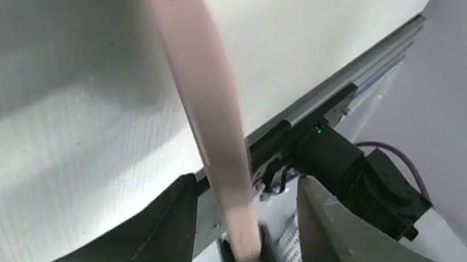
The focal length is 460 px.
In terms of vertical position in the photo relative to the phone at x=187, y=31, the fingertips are further down.
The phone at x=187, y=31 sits 68 mm from the gripper's fingertips.
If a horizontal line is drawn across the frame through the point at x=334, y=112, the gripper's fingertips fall below it.
